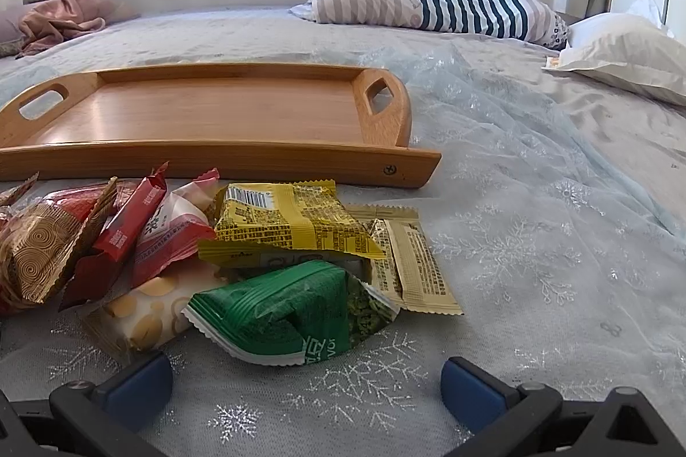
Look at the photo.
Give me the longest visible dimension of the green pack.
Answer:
5.8 centimetres
